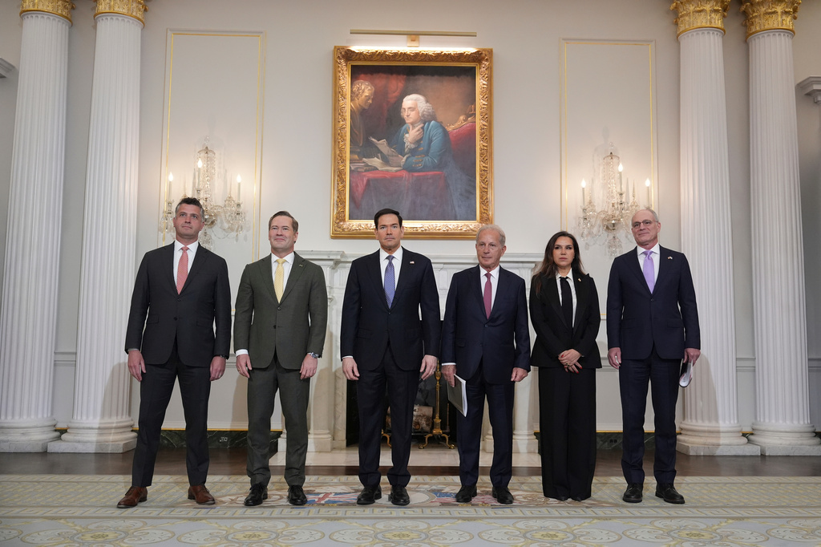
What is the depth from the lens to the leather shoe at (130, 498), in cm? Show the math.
Edge pixels: (119, 500), (146, 500)
Physical span across the line of sight ≈ 15.9 cm
Apparent span = 146 - 119 = 27 px
Focal length ≈ 770 px
Distance = focal length · physical span / apparent span = 770 · 15.9 / 27 = 453.4 cm
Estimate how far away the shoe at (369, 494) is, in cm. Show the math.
Edge pixels: (357, 496), (381, 496)
Physical span across the line of sight ≈ 15.0 cm
Apparent span = 381 - 357 = 24 px
Distance = focal length · physical span / apparent span = 770 · 15.0 / 24 = 481.2 cm
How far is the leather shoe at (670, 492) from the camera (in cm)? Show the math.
Edge pixels: (655, 495), (682, 495)
Physical span across the line of sight ≈ 17.1 cm
Apparent span = 682 - 655 = 27 px
Distance = focal length · physical span / apparent span = 770 · 17.1 / 27 = 487.7 cm
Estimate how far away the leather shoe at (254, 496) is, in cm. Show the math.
Edge pixels: (245, 497), (267, 497)
Physical span across the line of sight ≈ 13.2 cm
Apparent span = 267 - 245 = 22 px
Distance = focal length · physical span / apparent span = 770 · 13.2 / 22 = 462.0 cm
